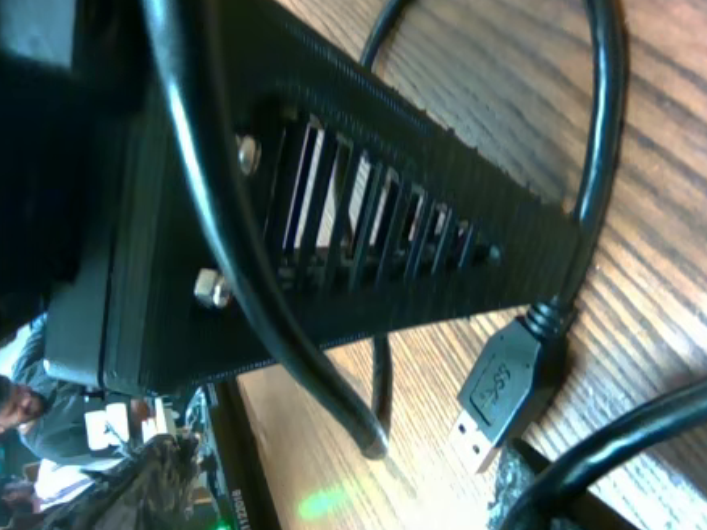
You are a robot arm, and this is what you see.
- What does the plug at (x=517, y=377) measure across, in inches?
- 0.7 inches
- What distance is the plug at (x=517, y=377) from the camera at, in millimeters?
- 109 millimeters
